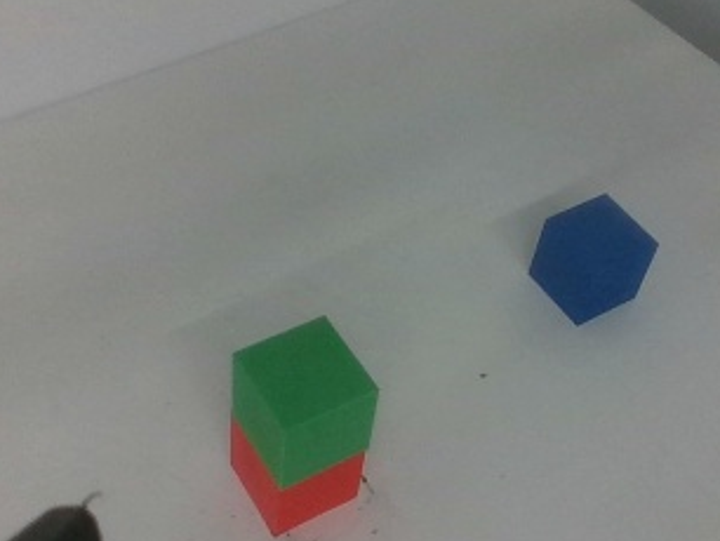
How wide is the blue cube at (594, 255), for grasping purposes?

Close to 2.8in.

